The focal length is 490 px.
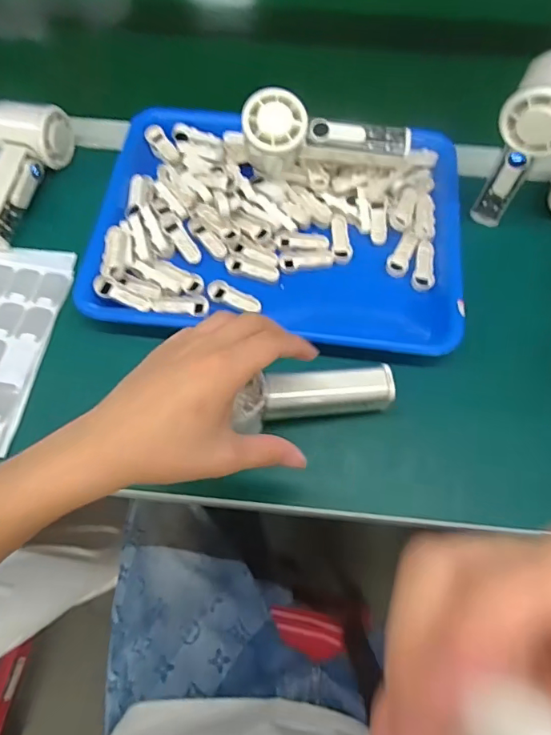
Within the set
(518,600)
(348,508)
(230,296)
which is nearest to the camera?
(518,600)

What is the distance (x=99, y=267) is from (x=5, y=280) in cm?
9.6

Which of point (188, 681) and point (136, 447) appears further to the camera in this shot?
point (188, 681)

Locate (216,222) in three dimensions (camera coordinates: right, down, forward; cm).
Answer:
(-5.5, -13.8, 45.9)

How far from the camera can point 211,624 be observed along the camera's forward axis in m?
0.518

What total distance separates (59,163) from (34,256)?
0.106 metres

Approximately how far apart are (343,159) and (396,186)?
0.058 meters

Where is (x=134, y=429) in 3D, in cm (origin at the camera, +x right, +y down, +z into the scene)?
(-7.5, 3.2, 26.4)

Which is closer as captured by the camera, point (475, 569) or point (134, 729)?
point (475, 569)

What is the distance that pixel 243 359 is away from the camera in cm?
28.3

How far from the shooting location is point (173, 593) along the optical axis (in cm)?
52.8

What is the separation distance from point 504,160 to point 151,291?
0.330 metres

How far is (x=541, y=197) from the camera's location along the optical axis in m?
0.476

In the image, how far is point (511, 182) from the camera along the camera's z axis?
42.3cm

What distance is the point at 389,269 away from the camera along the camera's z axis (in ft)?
1.495

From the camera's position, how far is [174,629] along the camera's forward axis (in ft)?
1.672

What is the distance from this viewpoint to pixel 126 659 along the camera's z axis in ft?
1.701

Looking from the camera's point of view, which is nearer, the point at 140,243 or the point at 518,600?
the point at 518,600

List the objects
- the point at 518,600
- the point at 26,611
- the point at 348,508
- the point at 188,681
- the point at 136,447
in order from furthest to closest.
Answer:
the point at 26,611, the point at 188,681, the point at 348,508, the point at 136,447, the point at 518,600

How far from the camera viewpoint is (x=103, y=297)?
0.432 meters

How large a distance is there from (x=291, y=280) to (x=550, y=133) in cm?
23.4

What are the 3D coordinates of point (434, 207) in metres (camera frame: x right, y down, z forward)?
(0.156, -0.157, 0.473)

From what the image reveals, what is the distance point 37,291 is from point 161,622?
1.143ft
